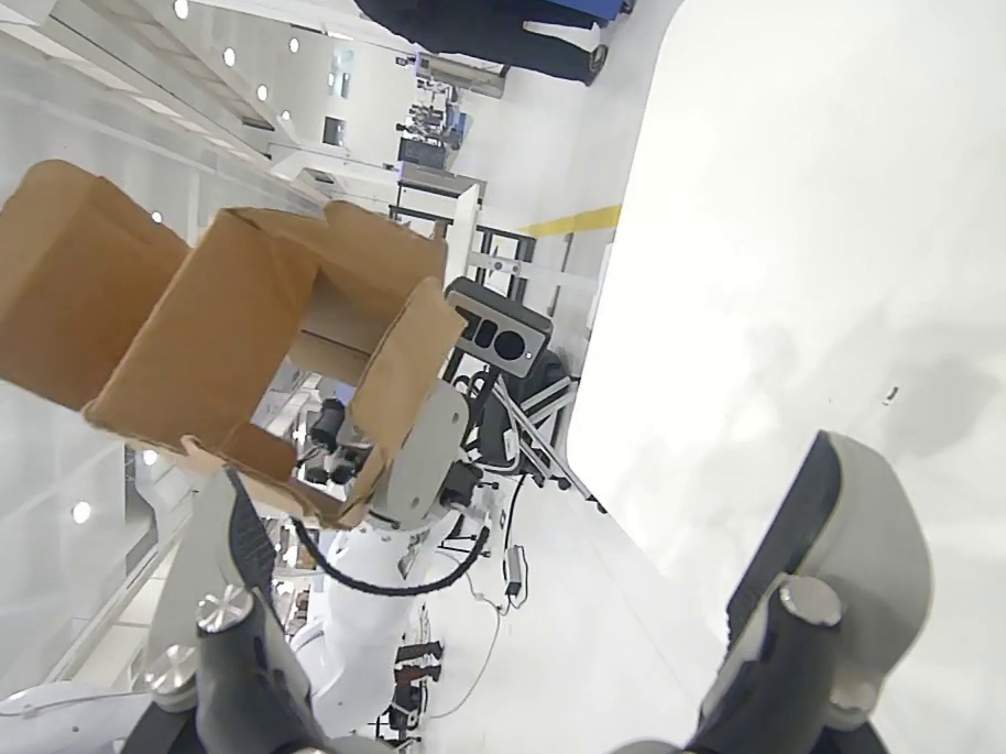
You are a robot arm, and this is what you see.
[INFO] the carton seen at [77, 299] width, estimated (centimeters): 8.1
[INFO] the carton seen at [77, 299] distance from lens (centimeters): 17.5
